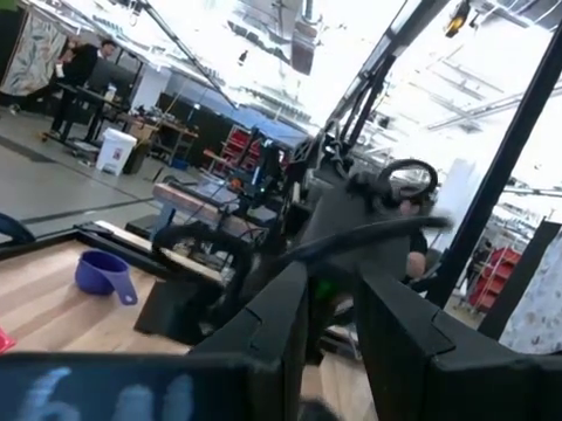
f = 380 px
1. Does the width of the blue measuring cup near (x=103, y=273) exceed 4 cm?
Yep
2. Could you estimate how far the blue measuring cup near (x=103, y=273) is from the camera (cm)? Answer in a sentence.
The distance from the camera to the blue measuring cup near (x=103, y=273) is 58.1 cm.
